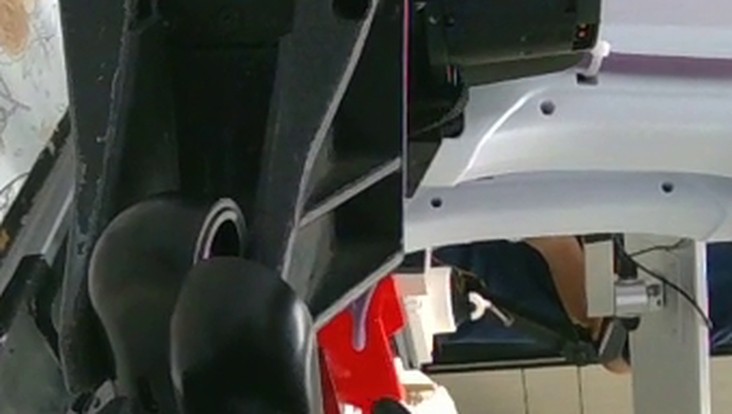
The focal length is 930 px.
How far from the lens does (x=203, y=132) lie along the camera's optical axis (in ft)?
0.734

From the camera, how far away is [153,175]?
0.673ft

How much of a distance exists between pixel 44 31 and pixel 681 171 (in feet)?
1.081

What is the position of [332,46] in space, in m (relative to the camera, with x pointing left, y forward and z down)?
(0.007, 0.189, -0.032)

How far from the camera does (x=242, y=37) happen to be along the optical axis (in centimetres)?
22.0

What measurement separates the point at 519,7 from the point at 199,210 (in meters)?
0.162

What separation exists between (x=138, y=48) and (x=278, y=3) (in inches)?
1.48

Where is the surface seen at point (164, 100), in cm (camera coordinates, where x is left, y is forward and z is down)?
(4.7, 21.5, -2.5)

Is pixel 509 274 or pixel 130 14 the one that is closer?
pixel 130 14

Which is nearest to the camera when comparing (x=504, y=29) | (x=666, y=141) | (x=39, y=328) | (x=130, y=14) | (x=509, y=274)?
(x=130, y=14)

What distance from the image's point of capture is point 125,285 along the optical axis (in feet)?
0.489

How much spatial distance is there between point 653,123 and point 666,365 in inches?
31.46

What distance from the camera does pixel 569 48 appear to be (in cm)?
29.6

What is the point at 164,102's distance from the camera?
0.215 meters

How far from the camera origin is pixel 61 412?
0.449 m

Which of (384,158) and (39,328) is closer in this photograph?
(384,158)

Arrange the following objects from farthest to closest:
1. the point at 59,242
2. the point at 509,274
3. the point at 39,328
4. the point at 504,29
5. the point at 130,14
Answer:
the point at 509,274 → the point at 59,242 → the point at 39,328 → the point at 504,29 → the point at 130,14

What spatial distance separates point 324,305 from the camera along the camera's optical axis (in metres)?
0.201

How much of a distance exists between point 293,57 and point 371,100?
0.033 metres

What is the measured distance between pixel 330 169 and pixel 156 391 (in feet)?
0.247

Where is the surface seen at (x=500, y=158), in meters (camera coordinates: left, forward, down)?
(-0.053, 0.385, -0.019)

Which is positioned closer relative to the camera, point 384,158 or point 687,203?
point 384,158

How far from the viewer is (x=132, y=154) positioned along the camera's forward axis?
0.191m
